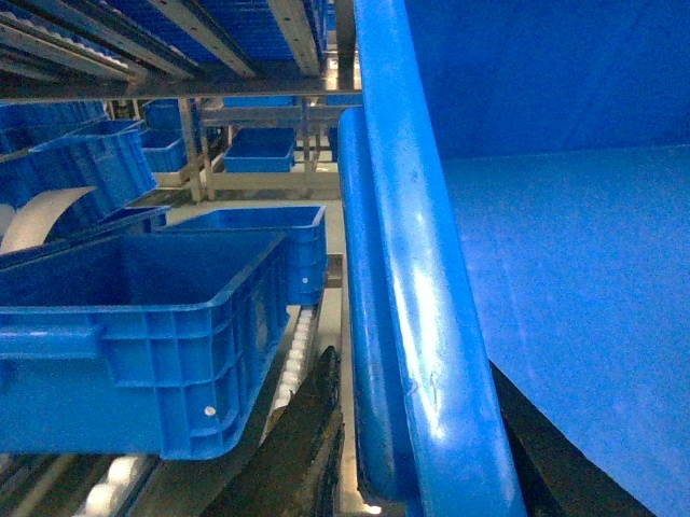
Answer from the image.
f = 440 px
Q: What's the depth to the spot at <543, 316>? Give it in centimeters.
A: The depth is 24.4 cm.
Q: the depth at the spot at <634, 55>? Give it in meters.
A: Roughly 0.221 m from the viewpoint.
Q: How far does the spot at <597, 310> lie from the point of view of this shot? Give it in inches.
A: Looks like 9.7 in.
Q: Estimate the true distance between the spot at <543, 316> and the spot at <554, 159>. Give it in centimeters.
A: 10.4 cm
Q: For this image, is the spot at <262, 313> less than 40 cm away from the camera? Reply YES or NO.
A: NO.
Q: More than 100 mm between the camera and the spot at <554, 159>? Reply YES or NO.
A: YES.
